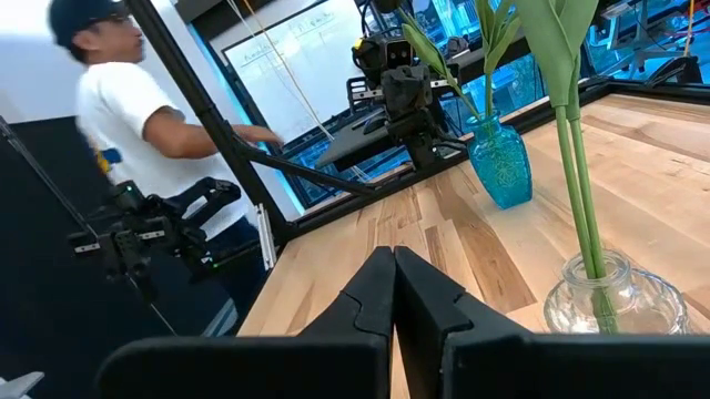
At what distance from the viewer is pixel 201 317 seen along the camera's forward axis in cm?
258.2

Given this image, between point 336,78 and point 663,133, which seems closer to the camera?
point 663,133

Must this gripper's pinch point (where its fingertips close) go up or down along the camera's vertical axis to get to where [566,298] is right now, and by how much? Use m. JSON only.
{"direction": "down", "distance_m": 0.037}

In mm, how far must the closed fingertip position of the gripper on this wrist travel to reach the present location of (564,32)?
146

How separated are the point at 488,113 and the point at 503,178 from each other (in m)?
0.086

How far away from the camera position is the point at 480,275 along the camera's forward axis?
396 mm

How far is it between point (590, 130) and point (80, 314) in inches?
90.50

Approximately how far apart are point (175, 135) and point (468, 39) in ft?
3.595

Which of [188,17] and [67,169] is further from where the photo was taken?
[188,17]

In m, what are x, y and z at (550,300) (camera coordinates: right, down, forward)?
(0.112, 0.060, 0.212)

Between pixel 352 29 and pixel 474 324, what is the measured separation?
3223mm

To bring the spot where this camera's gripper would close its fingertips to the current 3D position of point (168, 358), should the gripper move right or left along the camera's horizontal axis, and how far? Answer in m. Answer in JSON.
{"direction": "left", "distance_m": 0.029}

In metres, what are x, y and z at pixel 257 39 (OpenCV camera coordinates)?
(-0.879, -1.358, 3.023)

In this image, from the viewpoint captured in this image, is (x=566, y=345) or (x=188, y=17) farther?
(x=188, y=17)

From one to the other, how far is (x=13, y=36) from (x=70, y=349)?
6.261ft

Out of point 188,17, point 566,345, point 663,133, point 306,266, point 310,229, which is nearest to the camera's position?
point 566,345

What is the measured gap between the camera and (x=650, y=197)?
14.59 inches

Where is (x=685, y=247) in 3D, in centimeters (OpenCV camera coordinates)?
(27.0, 4.0, 29.9)

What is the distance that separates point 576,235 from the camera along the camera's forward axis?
37.8cm

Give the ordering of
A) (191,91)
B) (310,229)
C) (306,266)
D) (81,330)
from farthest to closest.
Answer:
(81,330) → (310,229) → (191,91) → (306,266)

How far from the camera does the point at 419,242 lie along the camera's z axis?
1.736 ft

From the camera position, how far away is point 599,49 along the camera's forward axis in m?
3.031

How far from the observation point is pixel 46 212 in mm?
1864

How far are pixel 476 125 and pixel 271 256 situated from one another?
1.621 feet

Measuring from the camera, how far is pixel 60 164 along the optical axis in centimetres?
203.1

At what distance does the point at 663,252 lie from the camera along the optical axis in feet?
0.999

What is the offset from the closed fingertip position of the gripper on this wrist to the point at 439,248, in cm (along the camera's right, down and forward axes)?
(9.4, 4.7, 37.7)
